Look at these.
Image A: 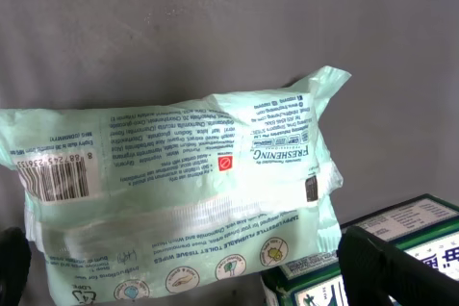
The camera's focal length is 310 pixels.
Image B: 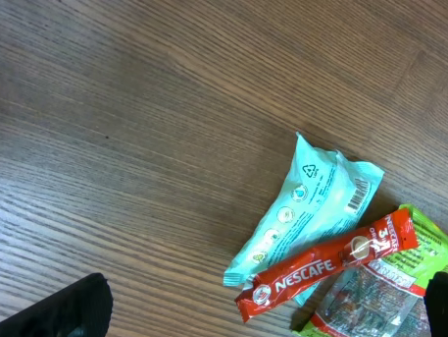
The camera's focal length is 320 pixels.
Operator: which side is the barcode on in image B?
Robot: Right
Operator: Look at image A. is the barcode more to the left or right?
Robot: Left
